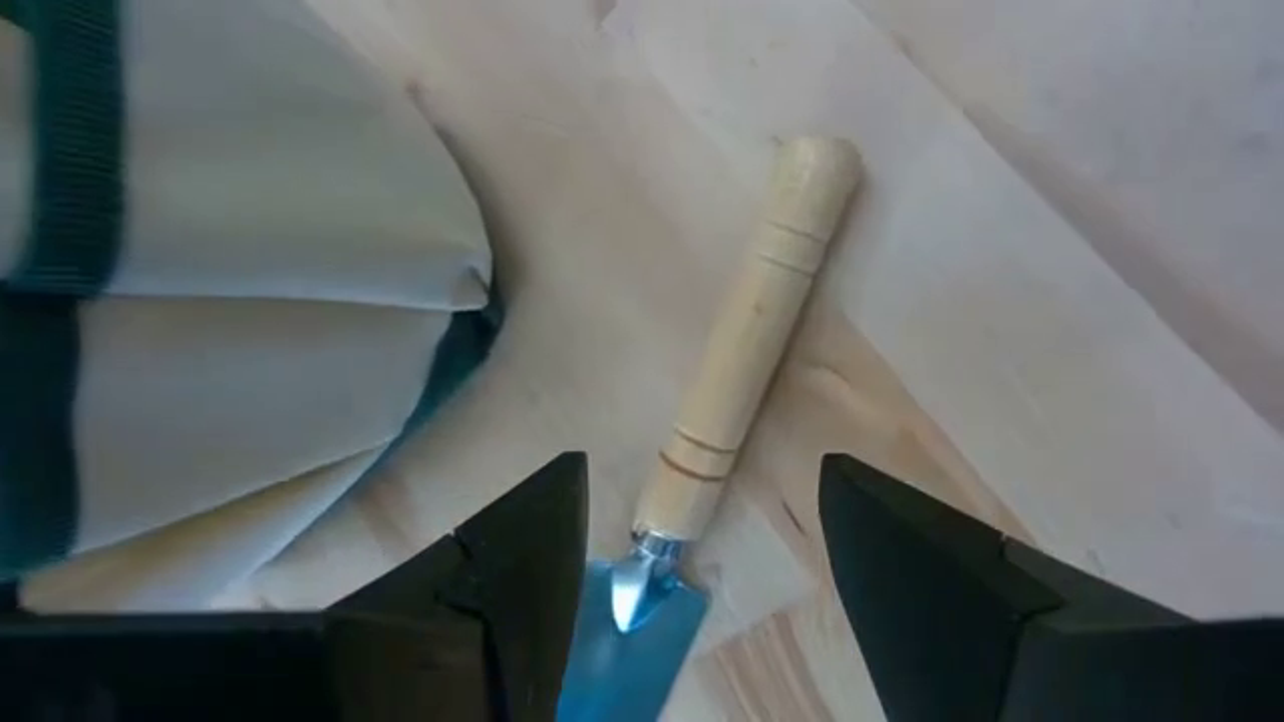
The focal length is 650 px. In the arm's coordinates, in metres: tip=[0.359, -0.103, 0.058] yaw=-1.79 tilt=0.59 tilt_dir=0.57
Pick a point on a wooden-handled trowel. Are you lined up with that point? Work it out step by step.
Wooden-handled trowel: at (747, 341)
Going straight down, the gripper lands at: (776, 459)
Offset right in the picture ≈ -0.003 m
Offset up in the picture ≈ 0.026 m
Picture right, in the arm's axes = (cos(yaw), sin(yaw)) = (cos(-1.79), sin(-1.79)) = (-0.217, -0.976)
Picture up, in the arm's axes = (-sin(yaw), cos(yaw)) = (0.976, -0.217)
Move = offset right × picture right + offset up × picture up = -0.003 × (-0.217, -0.976) + 0.026 × (0.976, -0.217) = (0.026, -0.003) m
Goal = tip + move = (0.359, -0.103) + (0.026, -0.003) = (0.385, -0.106) m
Length of the move = √(0.026² + (-0.003)²) = 0.026 m
Lined up (within 0.02 m)? 0.026 ≥ 0.02, so no
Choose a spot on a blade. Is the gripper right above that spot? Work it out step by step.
Blade: at (638, 610)
Going straight down, the gripper lands at: (776, 459)
Offset right in the picture ≈ -0.032 m
Offset up in the picture ≈ -0.037 m
Picture right, in the arm's axes = (cos(yaw), sin(yaw)) = (cos(-1.79), sin(-1.79)) = (-0.217, -0.976)
Picture up, in the arm's axes = (-sin(yaw), cos(yaw)) = (0.976, -0.217)
Move = offset right × picture right + offset up × picture up = -0.032 × (-0.217, -0.976) + (-0.037) × (0.976, -0.217) = (-0.029, 0.039) m
Goal = tip + move = (0.359, -0.103) + (-0.029, 0.039) = (0.330, -0.064) m
Length of the move = √((-0.029)² + 0.039²) = 0.049 m
Lined up (within 0.02 m)? 0.049 ≥ 0.02, so no
